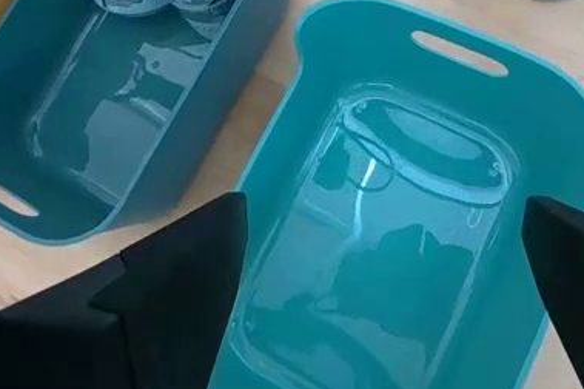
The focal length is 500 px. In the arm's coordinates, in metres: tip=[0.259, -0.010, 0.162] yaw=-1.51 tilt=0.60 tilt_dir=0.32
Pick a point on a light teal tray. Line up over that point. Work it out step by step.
Light teal tray: pixel (464, 121)
Where the gripper would land: (414, 223)
Offset right in the image ≈ 0.029 m
Offset up in the image ≈ 0.056 m
Image right, in the arm's axes = (cos(yaw), sin(yaw)) = (cos(-1.51), sin(-1.51)) = (0.061, -0.998)
Image up, in the arm's axes = (-sin(yaw), cos(yaw)) = (0.998, 0.061)
Move = offset right × image right + offset up × image up = 0.029 × (0.061, -0.998) + 0.056 × (0.998, 0.061) = (0.058, -0.026) m
New position = tip + move = (0.259, -0.010) + (0.058, -0.026) = (0.317, -0.036) m
Distance to move = √(0.058² + (-0.026)²) = 0.064 m
Lined up already (within 0.02 m)? 0.064 ≥ 0.02, so no
